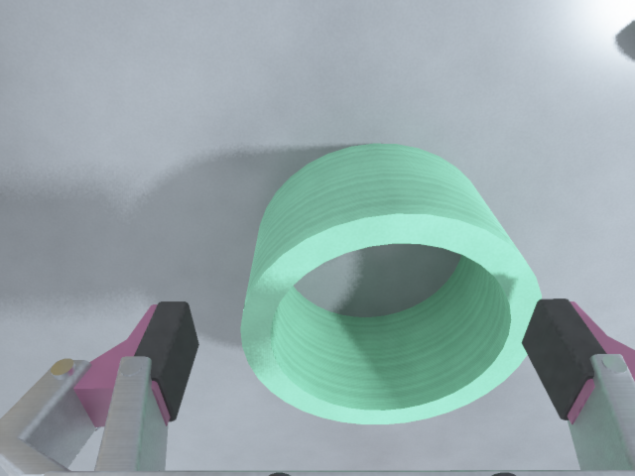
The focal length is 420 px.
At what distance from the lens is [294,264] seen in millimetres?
116

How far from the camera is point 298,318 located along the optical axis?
0.172m

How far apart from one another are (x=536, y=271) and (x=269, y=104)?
13.2 centimetres

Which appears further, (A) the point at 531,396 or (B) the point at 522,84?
(A) the point at 531,396

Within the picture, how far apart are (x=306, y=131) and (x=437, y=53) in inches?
1.90

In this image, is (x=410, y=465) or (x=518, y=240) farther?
(x=410, y=465)

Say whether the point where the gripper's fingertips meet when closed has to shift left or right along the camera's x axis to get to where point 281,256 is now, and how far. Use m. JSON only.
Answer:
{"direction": "left", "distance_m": 0.022}

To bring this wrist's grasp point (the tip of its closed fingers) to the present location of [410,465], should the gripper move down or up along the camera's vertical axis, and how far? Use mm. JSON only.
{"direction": "down", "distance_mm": 125}

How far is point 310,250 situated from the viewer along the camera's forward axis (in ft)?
0.371

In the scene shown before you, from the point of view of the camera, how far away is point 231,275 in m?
0.180

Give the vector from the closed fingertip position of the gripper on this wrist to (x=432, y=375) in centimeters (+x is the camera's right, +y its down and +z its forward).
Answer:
(3.2, 3.0, 4.6)

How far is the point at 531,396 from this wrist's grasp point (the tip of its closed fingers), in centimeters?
17.0

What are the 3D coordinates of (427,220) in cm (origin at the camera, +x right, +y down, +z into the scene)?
(2.8, -0.4, 10.8)

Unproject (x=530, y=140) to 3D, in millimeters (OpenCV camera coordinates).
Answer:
(75, -34, 146)

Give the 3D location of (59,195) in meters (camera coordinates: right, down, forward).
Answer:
(-0.097, -0.016, 0.157)

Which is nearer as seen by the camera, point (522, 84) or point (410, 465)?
point (522, 84)

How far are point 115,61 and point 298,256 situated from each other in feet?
0.279

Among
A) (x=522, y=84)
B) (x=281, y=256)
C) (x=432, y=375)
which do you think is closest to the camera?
(x=281, y=256)

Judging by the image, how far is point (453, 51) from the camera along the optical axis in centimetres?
13.0

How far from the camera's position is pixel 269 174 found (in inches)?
6.02

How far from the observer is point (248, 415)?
0.238 metres

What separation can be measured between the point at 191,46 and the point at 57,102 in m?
0.050

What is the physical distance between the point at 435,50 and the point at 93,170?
0.408ft

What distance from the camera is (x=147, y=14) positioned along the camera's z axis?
0.404ft

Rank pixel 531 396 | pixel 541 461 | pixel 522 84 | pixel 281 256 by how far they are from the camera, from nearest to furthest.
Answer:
pixel 281 256 < pixel 522 84 < pixel 531 396 < pixel 541 461

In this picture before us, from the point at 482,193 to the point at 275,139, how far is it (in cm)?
8.0

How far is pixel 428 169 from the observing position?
0.133 metres
